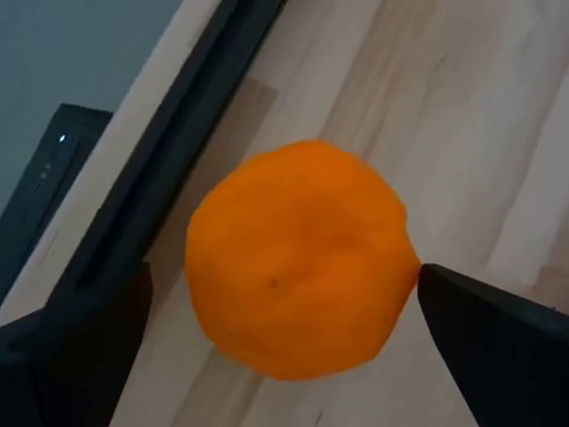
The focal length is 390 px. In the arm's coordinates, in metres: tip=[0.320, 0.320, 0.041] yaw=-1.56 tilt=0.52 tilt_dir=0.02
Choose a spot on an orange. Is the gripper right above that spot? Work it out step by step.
Orange: at (298, 259)
Spot straight below the gripper: (294, 284)
Gap right in the image ≈ 0.000 m
Gap up in the image ≈ 0.006 m
Image right, in the arm's axes = (cos(yaw), sin(yaw)) = (cos(-1.56), sin(-1.56)) = (0.011, -1.000)
Image up, in the arm's axes = (-sin(yaw), cos(yaw)) = (1.000, 0.011)
Move = gap right · image right + gap up · image up = 0.000 · (0.011, -1.000) + 0.006 · (1.000, 0.011) = (0.006, 0.000) m
New position = tip + move = (0.320, 0.320) + (0.006, 0.000) = (0.326, 0.320) m
Distance to move = √(0.006² + 0.000²) = 0.006 m
Lined up (within 0.02 m)? 0.006 < 0.02, so yes
